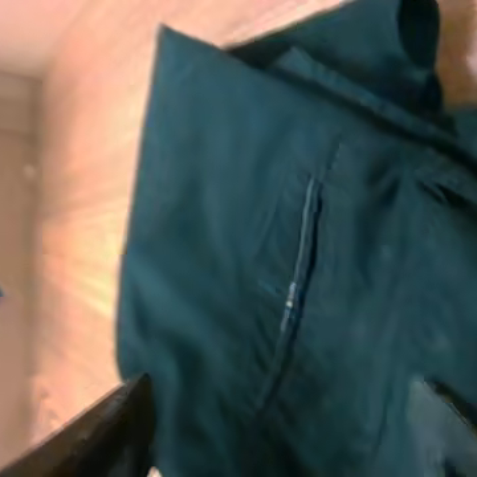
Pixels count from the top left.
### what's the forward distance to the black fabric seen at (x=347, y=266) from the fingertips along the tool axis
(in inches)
Approx. 4.2 in.

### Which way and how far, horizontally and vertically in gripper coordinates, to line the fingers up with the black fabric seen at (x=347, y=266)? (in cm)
Right 2.5 cm, then down 2.6 cm.

